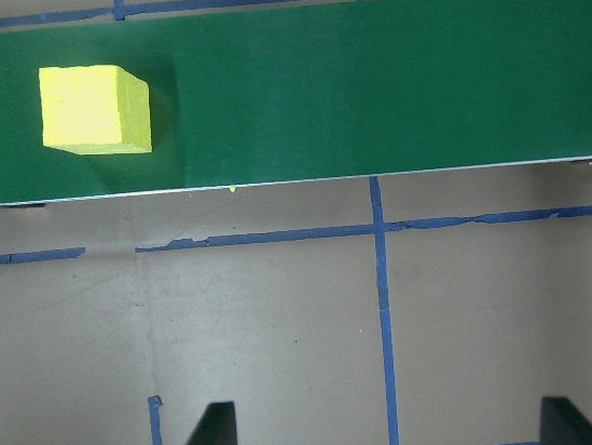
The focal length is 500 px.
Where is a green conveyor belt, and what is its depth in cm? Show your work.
Pixel: (568, 72)
Opposite edges: (338, 3), (351, 175)
Size in pixels = √((351 - 338)² + (175 - 3)²) = 172 px
Actual size ≈ 14.9 cm
Depth = focal length · actual size / size in pixels = 500 · 14.9 / 172 = 43.3 cm
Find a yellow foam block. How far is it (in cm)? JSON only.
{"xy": [94, 106], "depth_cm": 38.4}
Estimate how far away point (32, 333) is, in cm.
52.1
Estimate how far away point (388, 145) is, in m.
0.43
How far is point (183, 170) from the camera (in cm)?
43.3
